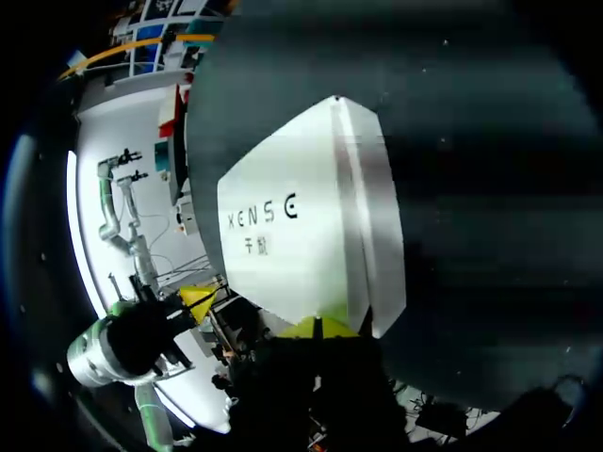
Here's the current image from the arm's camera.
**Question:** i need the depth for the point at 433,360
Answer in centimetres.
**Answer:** 12.4 cm

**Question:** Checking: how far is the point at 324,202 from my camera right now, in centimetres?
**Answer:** 9.7 cm

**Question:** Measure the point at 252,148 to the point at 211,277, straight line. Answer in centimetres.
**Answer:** 176.8 cm

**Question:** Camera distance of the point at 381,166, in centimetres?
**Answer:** 10.8 cm

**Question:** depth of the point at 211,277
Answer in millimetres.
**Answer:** 1675 mm

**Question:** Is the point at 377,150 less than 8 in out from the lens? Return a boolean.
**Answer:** True

